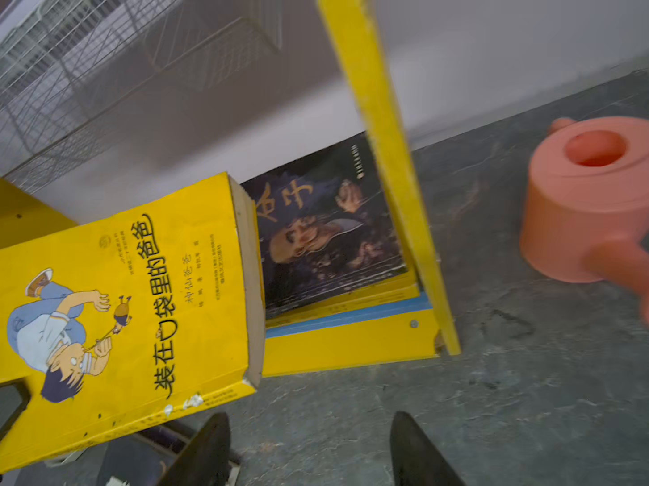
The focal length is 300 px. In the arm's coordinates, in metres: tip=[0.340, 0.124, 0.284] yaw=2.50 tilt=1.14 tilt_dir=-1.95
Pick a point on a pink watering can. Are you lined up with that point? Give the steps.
Pink watering can: at (599, 199)
Spot straight below the gripper: (440, 461)
Error right in the image ≈ 0.171 m
Error up in the image ≈ 0.152 m
Image right, in the arm's axes = (cos(yaw), sin(yaw)) = (cos(2.50), sin(2.50)) = (-0.801, 0.598)
Image up, in the arm's axes = (-sin(yaw), cos(yaw)) = (-0.598, -0.801)
Move = error right · image right + error up · image up = 0.171 · (-0.801, 0.598) + 0.152 · (-0.598, -0.801) = (-0.228, -0.019) m
New position = tip + move = (0.340, 0.124) + (-0.228, -0.019) = (0.112, 0.105) m
Length of the move = √((-0.228)² + (-0.019)²) = 0.229 m
Lined up (within 0.02 m)? 0.229 ≥ 0.02, so no
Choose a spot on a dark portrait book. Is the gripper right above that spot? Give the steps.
Dark portrait book: at (326, 232)
Spot straight below the gripper: (440, 461)
Error right in the image ≈ -0.031 m
Error up in the image ≈ 0.155 m
Image right, in the arm's axes = (cos(yaw), sin(yaw)) = (cos(2.50), sin(2.50)) = (-0.801, 0.598)
Image up, in the arm's axes = (-sin(yaw), cos(yaw)) = (-0.598, -0.801)
Move = error right · image right + error up · image up = -0.031 · (-0.801, 0.598) + 0.155 · (-0.598, -0.801) = (-0.068, -0.143) m
New position = tip + move = (0.340, 0.124) + (-0.068, -0.143) = (0.272, -0.019) m
Length of the move = √((-0.068)² + (-0.143)²) = 0.158 m
Lined up (within 0.02 m)? 0.158 ≥ 0.02, so no
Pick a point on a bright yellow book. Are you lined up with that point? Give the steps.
Bright yellow book: at (107, 314)
Spot straight below the gripper: (440, 461)
Error right in the image ≈ -0.160 m
Error up in the image ≈ 0.076 m
Image right, in the arm's axes = (cos(yaw), sin(yaw)) = (cos(2.50), sin(2.50)) = (-0.801, 0.598)
Image up, in the arm's axes = (-sin(yaw), cos(yaw)) = (-0.598, -0.801)
Move = error right · image right + error up · image up = -0.160 · (-0.801, 0.598) + 0.076 · (-0.598, -0.801) = (0.083, -0.157) m
New position = tip + move = (0.340, 0.124) + (0.083, -0.157) = (0.423, -0.033) m
Length of the move = √(0.083² + (-0.157)²) = 0.178 m
Lined up (within 0.02 m)? 0.178 ≥ 0.02, so no
